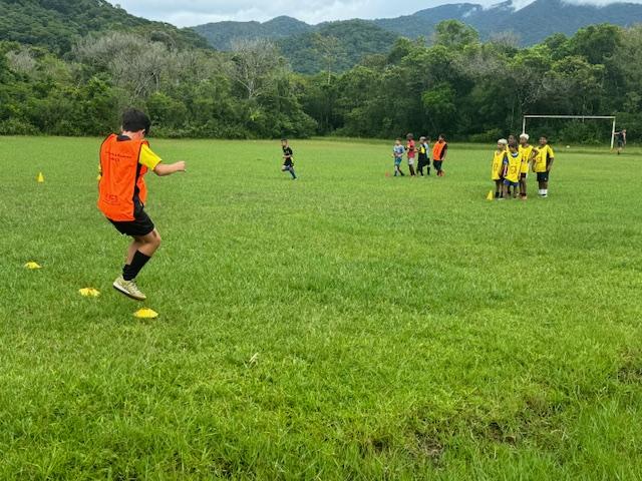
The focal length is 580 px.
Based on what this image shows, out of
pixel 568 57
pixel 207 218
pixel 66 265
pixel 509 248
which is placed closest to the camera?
pixel 66 265

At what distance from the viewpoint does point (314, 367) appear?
438 cm

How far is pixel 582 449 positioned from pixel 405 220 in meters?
8.18

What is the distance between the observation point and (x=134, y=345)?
4723mm

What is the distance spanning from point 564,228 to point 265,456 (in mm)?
8925

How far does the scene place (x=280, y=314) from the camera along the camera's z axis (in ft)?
18.4

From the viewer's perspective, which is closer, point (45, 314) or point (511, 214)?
point (45, 314)

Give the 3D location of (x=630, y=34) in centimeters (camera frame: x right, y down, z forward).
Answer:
(3365, -2241, 6356)

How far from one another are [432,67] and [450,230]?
62334 mm

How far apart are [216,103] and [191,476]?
68.0 metres

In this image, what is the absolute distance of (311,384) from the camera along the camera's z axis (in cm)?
409

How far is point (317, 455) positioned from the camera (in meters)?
3.28

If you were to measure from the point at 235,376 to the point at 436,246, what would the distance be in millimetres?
5565

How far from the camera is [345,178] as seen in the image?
2102 centimetres

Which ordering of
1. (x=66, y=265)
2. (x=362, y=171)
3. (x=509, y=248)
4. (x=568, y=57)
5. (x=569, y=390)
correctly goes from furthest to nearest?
(x=568, y=57), (x=362, y=171), (x=509, y=248), (x=66, y=265), (x=569, y=390)

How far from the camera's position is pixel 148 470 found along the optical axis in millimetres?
3123

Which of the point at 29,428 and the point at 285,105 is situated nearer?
the point at 29,428

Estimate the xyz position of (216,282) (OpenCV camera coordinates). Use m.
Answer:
(-1.20, 0.48, 6.68)

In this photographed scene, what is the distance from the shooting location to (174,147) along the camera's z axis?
43656 mm

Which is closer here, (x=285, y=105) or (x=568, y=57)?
(x=568, y=57)

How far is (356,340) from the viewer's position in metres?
4.93

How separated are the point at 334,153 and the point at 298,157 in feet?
19.1

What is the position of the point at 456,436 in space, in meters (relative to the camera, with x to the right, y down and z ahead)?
(0.83, 1.19, 3.55)
